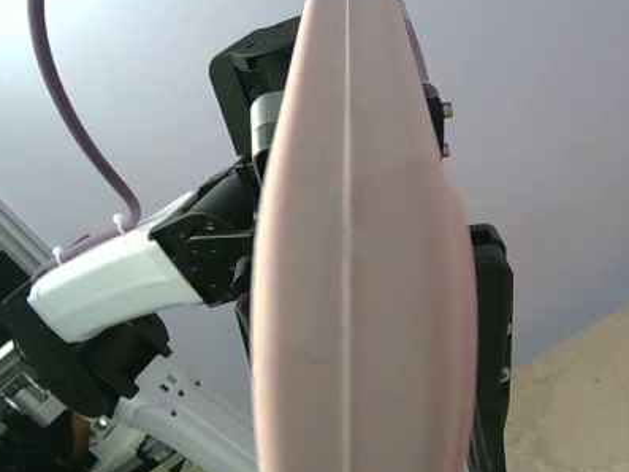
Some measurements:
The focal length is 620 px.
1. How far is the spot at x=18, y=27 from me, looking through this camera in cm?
73.5 cm
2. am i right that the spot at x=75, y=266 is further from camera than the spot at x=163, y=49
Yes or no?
no
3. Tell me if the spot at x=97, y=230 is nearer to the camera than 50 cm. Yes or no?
no
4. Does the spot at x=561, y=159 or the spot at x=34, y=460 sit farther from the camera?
the spot at x=34, y=460
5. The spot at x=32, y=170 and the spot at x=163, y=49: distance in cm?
23.4 cm
